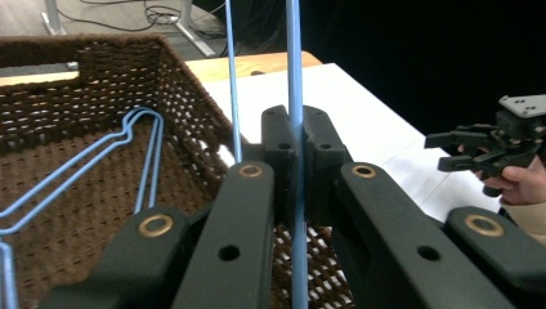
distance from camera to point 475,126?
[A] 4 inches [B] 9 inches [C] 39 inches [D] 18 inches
[D]
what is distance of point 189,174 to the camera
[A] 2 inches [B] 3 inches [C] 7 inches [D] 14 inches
[D]
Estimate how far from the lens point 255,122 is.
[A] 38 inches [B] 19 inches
[B]
